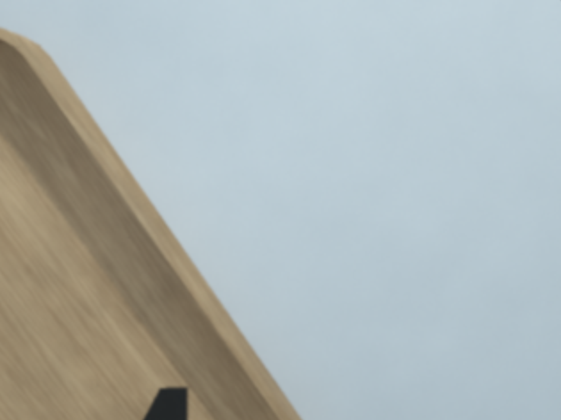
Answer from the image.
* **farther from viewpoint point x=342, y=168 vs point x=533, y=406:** point x=533, y=406
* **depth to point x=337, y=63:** 223 millimetres
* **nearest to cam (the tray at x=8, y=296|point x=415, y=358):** the tray at x=8, y=296
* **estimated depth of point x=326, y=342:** 261 millimetres
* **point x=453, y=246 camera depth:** 261 millimetres
